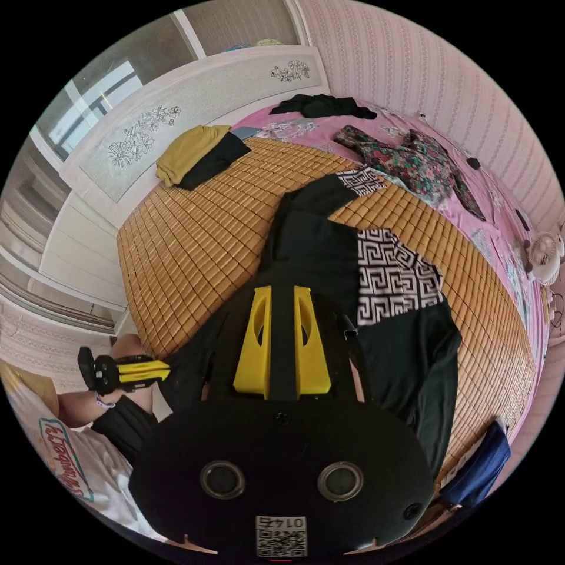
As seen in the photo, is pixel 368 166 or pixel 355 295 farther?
pixel 368 166

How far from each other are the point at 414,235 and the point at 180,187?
797 millimetres

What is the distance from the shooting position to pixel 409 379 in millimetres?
242

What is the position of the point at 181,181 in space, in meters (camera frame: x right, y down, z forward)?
(-0.389, -0.411, 0.487)

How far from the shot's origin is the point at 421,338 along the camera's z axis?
0.814ft

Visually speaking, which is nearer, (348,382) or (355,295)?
(348,382)

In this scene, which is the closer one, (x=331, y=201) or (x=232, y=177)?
(x=331, y=201)

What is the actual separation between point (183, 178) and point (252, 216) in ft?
1.300

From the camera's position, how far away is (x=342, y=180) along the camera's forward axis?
377 millimetres

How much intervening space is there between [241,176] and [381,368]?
0.650m

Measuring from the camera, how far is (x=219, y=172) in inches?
19.55

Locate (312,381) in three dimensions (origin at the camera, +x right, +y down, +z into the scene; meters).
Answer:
(0.012, 0.037, 0.060)

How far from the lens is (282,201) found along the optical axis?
1.239ft

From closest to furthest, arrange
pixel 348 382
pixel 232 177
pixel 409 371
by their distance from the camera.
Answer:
1. pixel 348 382
2. pixel 409 371
3. pixel 232 177

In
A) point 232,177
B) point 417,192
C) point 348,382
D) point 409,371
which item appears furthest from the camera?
point 232,177

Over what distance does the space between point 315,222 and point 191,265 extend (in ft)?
1.039

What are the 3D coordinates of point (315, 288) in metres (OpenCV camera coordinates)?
(0.064, -0.001, 0.315)

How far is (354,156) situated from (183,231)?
0.605 meters

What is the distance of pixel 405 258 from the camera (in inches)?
11.63

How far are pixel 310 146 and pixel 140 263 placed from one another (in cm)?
73.3

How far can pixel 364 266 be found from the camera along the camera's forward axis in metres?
0.302

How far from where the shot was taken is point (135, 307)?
15.17 inches

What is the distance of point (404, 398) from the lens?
229 mm
